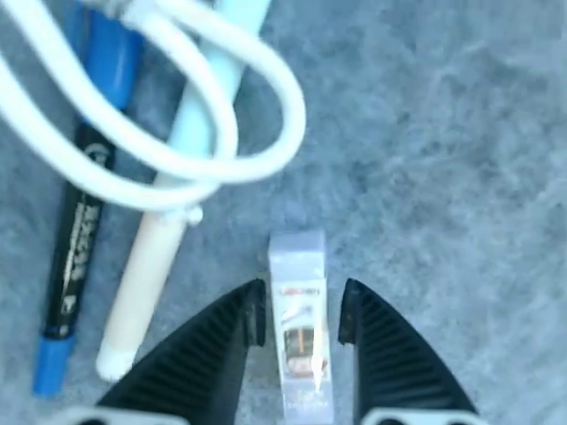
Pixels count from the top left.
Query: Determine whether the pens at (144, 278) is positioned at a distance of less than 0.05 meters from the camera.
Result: No
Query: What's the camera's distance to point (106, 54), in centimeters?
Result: 10 centimeters
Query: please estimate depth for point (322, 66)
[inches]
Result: 4 inches
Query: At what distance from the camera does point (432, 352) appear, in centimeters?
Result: 9 centimeters
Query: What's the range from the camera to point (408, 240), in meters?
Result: 0.12 meters
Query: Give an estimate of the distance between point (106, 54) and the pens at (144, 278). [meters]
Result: 0.06 meters
